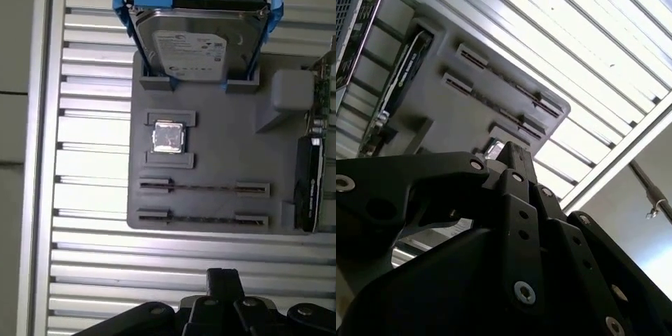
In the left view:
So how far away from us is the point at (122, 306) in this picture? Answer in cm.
38.1 centimeters
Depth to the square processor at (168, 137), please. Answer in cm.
36.1 centimeters
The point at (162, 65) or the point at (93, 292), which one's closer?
the point at (162, 65)
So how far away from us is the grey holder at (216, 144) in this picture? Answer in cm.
36.7 centimeters
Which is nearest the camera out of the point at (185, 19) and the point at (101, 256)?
the point at (185, 19)
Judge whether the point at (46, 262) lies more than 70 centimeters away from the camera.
no
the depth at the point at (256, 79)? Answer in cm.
32.9 centimeters
